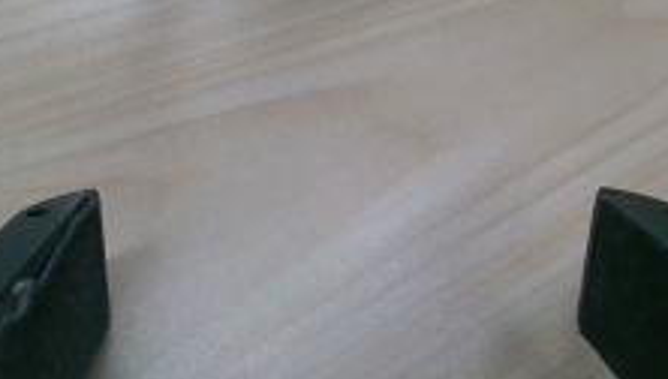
### Do you think the surface at 494,58 or the surface at 221,224 is closer to the camera?
surface at 221,224

### Given the surface at 320,371 and the surface at 540,133, return the one farther from the camera.
surface at 540,133

### Which is the more distant of the surface at 609,194 and the surface at 335,40?
surface at 335,40

